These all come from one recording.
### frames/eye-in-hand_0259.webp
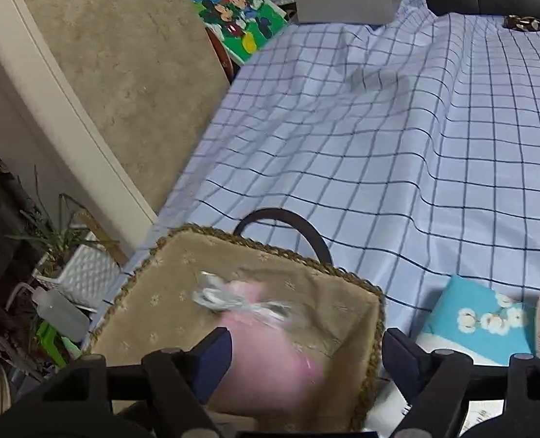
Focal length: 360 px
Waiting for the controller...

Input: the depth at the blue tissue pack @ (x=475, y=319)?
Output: 23.6 centimetres
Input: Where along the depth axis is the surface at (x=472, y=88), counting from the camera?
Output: 48.2 centimetres
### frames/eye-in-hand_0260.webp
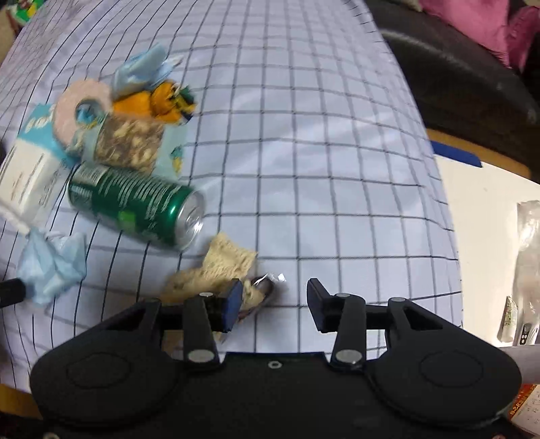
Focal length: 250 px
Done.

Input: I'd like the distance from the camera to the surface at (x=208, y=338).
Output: 6.5 centimetres
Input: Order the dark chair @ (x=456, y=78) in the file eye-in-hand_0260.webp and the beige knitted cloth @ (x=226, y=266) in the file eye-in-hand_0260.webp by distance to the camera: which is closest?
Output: the beige knitted cloth
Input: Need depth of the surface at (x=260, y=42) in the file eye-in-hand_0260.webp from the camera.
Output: 29.6 centimetres
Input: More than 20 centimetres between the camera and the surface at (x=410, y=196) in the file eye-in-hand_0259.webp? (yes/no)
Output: yes
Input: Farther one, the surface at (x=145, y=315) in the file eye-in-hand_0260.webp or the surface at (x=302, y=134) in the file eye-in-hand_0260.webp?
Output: the surface at (x=302, y=134) in the file eye-in-hand_0260.webp
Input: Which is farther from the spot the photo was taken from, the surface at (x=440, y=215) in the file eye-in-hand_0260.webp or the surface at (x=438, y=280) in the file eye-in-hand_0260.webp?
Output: the surface at (x=440, y=215) in the file eye-in-hand_0260.webp
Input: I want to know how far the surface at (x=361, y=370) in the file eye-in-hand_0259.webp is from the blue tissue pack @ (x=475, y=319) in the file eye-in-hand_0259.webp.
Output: 10.2 centimetres
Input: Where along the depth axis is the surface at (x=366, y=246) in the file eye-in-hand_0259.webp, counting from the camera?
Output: 33.9 centimetres
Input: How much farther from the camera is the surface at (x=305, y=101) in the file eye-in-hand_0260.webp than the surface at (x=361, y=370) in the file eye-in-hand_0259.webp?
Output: 5.4 centimetres
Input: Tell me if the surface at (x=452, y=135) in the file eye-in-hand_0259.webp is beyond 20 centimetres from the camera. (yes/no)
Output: yes
